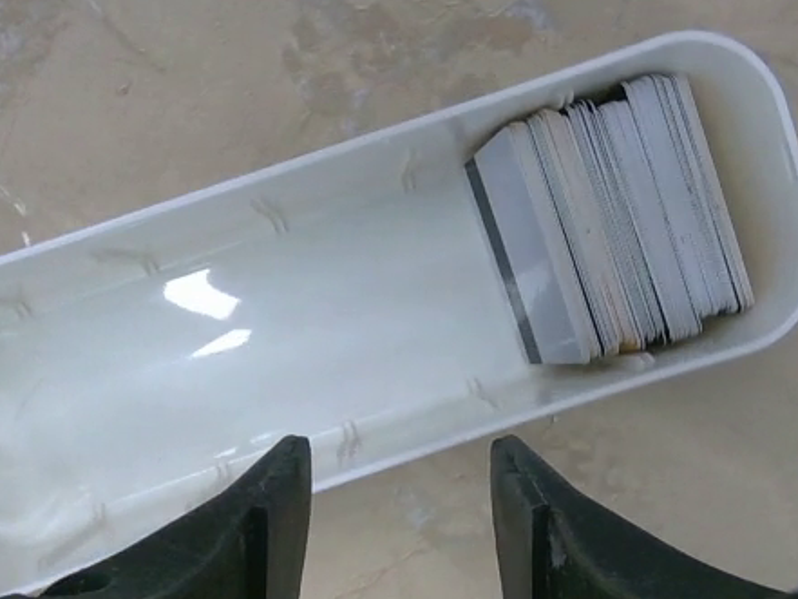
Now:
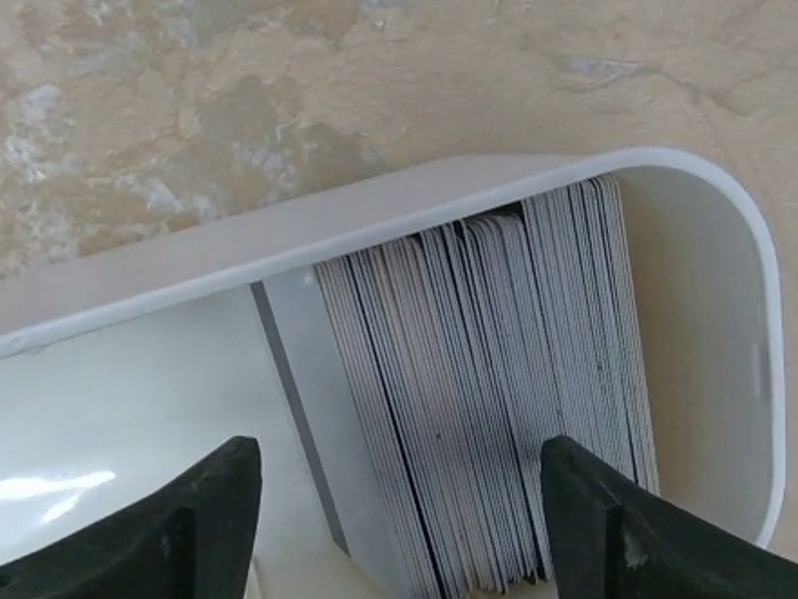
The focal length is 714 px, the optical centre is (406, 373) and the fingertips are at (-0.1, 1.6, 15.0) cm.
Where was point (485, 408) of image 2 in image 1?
[616, 215]
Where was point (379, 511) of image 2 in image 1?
[553, 280]
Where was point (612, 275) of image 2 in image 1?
[690, 132]
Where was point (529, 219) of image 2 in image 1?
[630, 97]
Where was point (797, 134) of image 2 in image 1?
out of view
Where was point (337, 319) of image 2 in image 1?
[522, 156]
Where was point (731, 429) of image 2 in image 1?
[786, 222]
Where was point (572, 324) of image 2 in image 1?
[667, 161]
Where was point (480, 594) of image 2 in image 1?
[625, 347]
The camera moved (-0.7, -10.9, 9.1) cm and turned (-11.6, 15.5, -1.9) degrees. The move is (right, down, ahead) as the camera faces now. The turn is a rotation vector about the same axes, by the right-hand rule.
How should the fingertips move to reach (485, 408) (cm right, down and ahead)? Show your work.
In image 1: (616, 215)
Lens distortion: small
With the camera's turn undone = (616, 215) rotated by (11.6, -15.5, 1.9) degrees = (431, 68)
Disparity in y = 68 − 408 = -340 px
Pixels from centre = 68 − 373 = -305 px
Depth = (focal length × move down − pixels from centre × move ahead) / disparity = (714 × (-10.9) − (-305) × 9.1) / (-340) = (-7782.6 − (-2775.5)) / (-340) = -5007.1 / (-340) = 14.7 cm
Right of the camera = (x − centre x) × depth / focal length = (485 − 406) × 14.7 / 714 = 1.6 cm
Down from the camera = (y − centre y) × depth / focal length = (408 − 373) × 14.7 / 714 = 0.7 cm
Offset = (right, down, depth) − fingertips = (1.6, 0.7, 14.7) − (-0.1, 1.6, 15.0) = (1.7, -0.9, -0.3) cm
Between the fingers? yes
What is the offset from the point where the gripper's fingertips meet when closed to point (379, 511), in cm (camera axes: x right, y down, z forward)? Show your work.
In image 1: (553, 280)
Lens distortion: small
With the camera's turn undone = (553, 280) rotated by (11.6, -15.5, 1.9) degrees = (365, 131)
Disparity in y = 131 − 511 = -380 px
Pixels from centre = 131 − 373 = -242 px
Depth = (focal length × move down − pixels from centre × move ahead) / disparity = (714 × (-10.9) − (-242) × 9.1) / (-380) = (-7782.6 − (-2202.2)) / (-380) = -5580.4 / (-380) = 14.7 cm
Right of the camera = (x − centre x) × depth / focal length = (379 − 406) × 14.7 / 714 = -0.6 cm
Down from the camera = (y − centre y) × depth / focal length = (511 − 373) × 14.7 / 714 = 2.8 cm
Offset = (right, down, depth) − fingertips = (-0.6, 2.8, 14.7) − (-0.1, 1.6, 15.0) = (-0.5, 1.2, -0.3) cm
Between the fingers? yes
